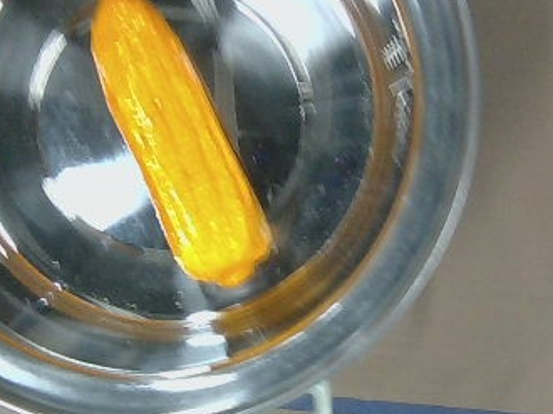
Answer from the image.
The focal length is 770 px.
Prompt: distance from camera to the surface at x=394, y=369, in millimetres? A rough figure will do.
Response: The surface at x=394, y=369 sits about 414 mm away.

Prompt: At what distance from the camera does the surface at x=300, y=86 appear, in millimetres? A rough figure will do.
Response: Approximately 374 mm.

Prompt: Distance of the surface at x=284, y=181 from camera < 500 mm?
Response: Yes

Prompt: camera to the surface at x=220, y=280 distance pls
(Unit: millimetres) A rough figure will do.
Response: Looks like 332 mm.

